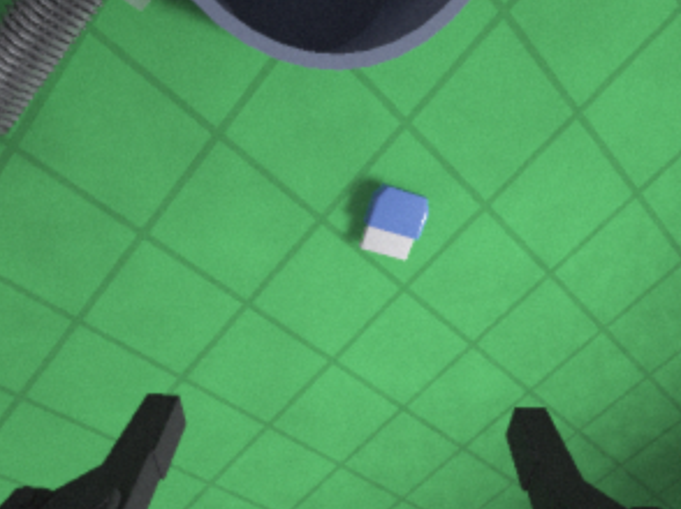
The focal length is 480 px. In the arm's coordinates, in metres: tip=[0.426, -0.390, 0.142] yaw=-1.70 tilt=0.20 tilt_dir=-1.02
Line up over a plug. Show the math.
Plug: pixel (392, 220)
Spot straight below the gripper: (316, 254)
Error right in the image ≈ 0.035 m
Error up in the image ≈ 0.020 m
Image right, in the arm's axes = (cos(yaw), sin(yaw)) = (cos(-1.70), sin(-1.70)) = (-0.129, -0.992)
Image up, in the arm's axes = (-sin(yaw), cos(yaw)) = (0.992, -0.129)
Move = error right × image right + error up × image up = 0.035 × (-0.129, -0.992) + 0.020 × (0.992, -0.129) = (0.015, -0.037) m
Goal = tip + move = (0.426, -0.390) + (0.015, -0.037) = (0.441, -0.427) m
Distance to move = √(0.015² + (-0.037)²) = 0.040 m
Lined up before moving (within 0.02 m)? 0.040 ≥ 0.02, so no
